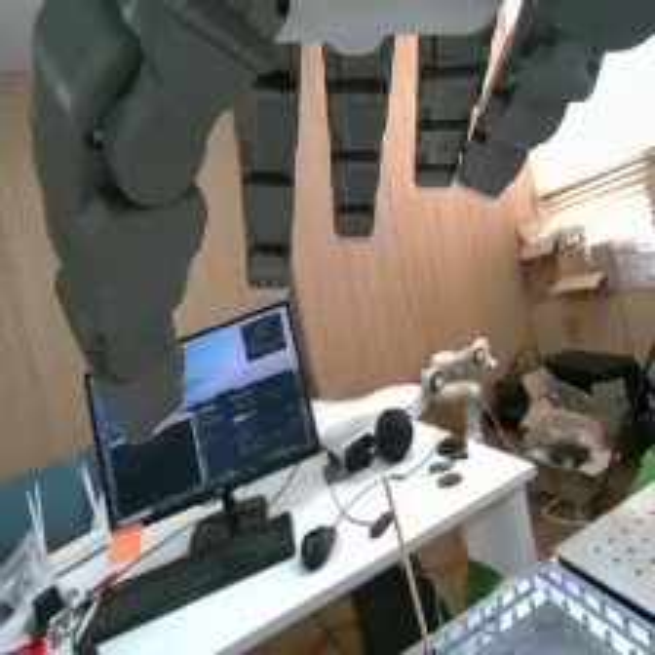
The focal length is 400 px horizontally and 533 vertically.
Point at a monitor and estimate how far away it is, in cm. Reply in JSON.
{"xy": [244, 413], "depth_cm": 106.2}
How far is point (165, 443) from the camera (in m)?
1.03
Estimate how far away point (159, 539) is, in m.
1.12
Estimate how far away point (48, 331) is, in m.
2.42
